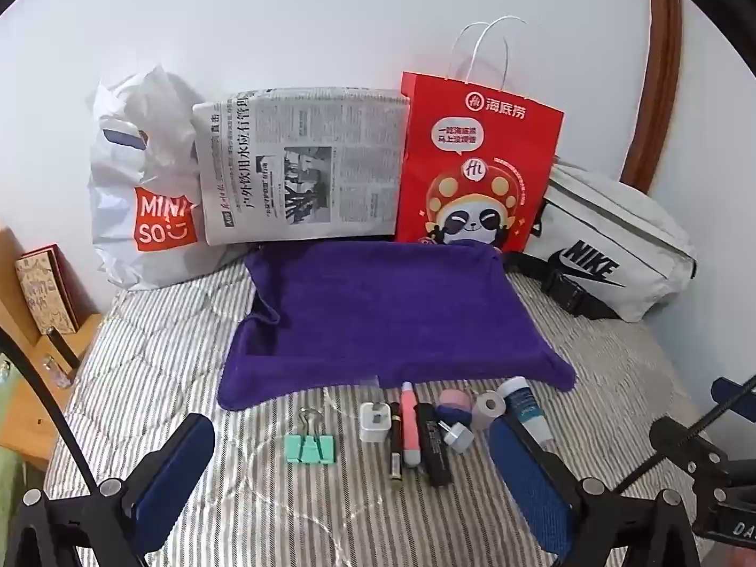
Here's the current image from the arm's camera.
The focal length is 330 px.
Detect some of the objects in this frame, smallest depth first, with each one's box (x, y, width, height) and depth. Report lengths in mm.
1. black marker: [416, 403, 37, 84]; 261 mm
2. green binder clip: [285, 408, 49, 56]; 267 mm
3. pink highlighter pen: [401, 382, 20, 86]; 267 mm
4. white tape roll: [471, 391, 35, 40]; 293 mm
5. white plastic bag: [89, 66, 149, 224]; 335 mm
6. folded newspaper: [193, 88, 215, 157]; 373 mm
7. red paper bag: [395, 72, 168, 180]; 387 mm
8. white Nike bag: [522, 160, 174, 162]; 392 mm
9. purple towel: [217, 240, 358, 170]; 396 mm

